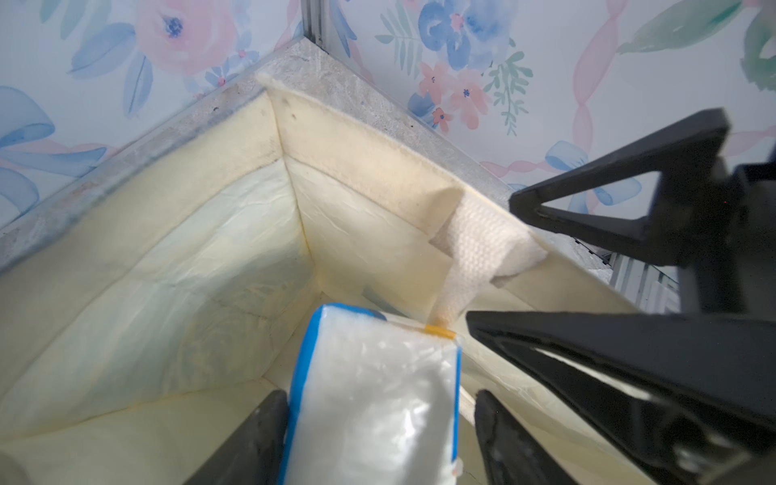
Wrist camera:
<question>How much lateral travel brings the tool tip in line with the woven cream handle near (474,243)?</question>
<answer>4 cm to the right</answer>
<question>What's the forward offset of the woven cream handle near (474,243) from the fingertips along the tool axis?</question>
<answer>3 cm</answer>
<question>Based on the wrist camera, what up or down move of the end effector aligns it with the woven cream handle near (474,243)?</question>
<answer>4 cm up</answer>
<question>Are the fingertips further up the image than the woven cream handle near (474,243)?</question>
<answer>no</answer>
